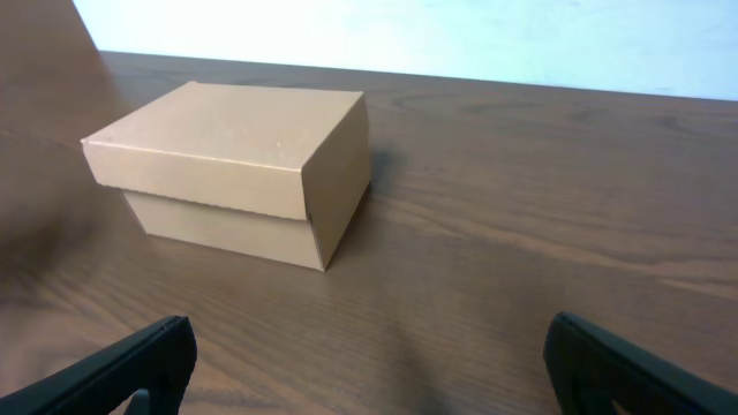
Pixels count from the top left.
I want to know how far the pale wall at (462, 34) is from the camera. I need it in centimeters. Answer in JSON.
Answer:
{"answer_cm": 55.9}
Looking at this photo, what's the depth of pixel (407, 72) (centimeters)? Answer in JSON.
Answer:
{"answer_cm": 62.9}
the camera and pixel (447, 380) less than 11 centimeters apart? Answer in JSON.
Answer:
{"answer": false}
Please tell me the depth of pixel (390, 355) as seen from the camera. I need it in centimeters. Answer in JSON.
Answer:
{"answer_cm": 25.1}
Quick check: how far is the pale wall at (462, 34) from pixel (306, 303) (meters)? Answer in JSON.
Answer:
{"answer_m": 0.471}
